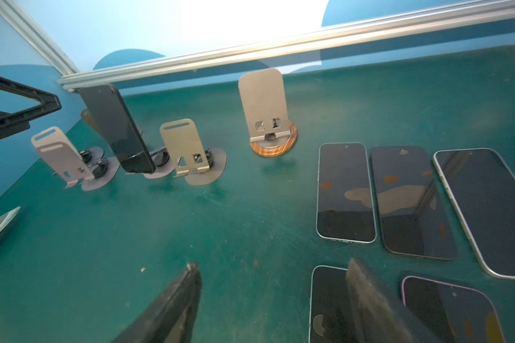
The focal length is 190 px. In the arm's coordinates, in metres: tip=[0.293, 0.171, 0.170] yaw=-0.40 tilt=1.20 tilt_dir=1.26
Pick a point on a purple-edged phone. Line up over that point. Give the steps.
Purple-edged phone: pixel (456, 311)
Going straight down, the gripper lands at: (300, 309)
Gap right in the picture ≈ 0.145 m
Gap up in the picture ≈ -0.007 m
Picture right, in the arm's axes = (cos(yaw), sin(yaw)) = (cos(-0.40), sin(-0.40)) = (0.921, -0.389)
Picture up, in the arm's axes = (-sin(yaw), cos(yaw)) = (0.389, 0.921)
Move = gap right × picture right + gap up × picture up = 0.145 × (0.921, -0.389) + (-0.007) × (0.389, 0.921) = (0.131, -0.063) m
Target = tip + move = (0.293, 0.171) + (0.131, -0.063) = (0.424, 0.108) m
Distance to move = √(0.131² + (-0.063)²) = 0.145 m
Lined up to begin with (within 0.02 m)? 0.145 ≥ 0.02, so no
